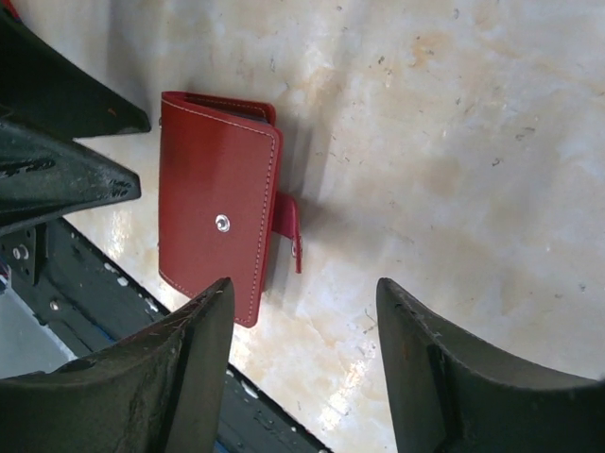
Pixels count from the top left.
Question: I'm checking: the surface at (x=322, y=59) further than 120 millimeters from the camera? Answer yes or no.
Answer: Yes

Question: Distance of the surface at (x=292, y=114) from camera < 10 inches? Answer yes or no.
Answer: Yes

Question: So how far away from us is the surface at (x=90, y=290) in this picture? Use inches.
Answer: ~13.0 inches

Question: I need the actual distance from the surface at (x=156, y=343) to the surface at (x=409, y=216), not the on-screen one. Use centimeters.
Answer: ~11.9 centimeters

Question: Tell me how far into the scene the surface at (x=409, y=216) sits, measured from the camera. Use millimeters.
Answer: ~173 millimeters

